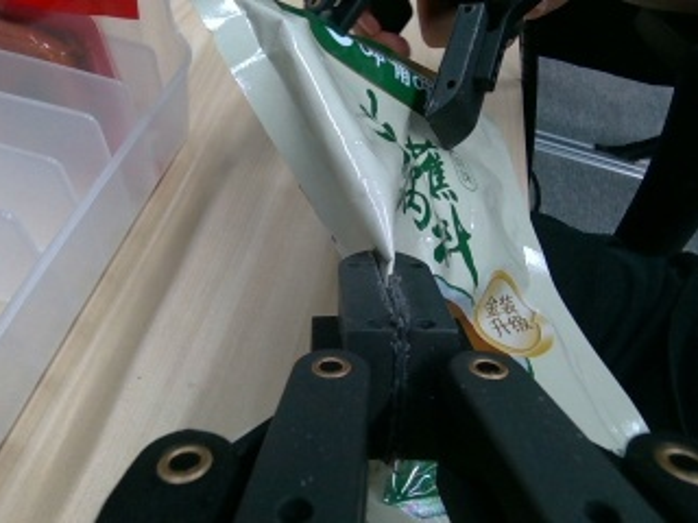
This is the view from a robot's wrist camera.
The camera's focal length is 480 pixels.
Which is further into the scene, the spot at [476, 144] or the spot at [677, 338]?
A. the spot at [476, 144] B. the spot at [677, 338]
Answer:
B. the spot at [677, 338]
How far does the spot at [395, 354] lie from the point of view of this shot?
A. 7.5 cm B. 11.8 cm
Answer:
A. 7.5 cm
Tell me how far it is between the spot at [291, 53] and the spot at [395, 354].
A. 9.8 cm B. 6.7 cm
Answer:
B. 6.7 cm
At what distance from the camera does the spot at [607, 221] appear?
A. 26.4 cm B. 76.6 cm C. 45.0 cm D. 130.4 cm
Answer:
D. 130.4 cm
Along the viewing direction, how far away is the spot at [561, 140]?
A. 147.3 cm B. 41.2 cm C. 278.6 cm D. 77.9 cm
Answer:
A. 147.3 cm
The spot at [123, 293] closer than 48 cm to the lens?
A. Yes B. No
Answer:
A. Yes
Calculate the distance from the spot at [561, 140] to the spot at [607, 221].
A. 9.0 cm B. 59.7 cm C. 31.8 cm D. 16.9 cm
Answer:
C. 31.8 cm
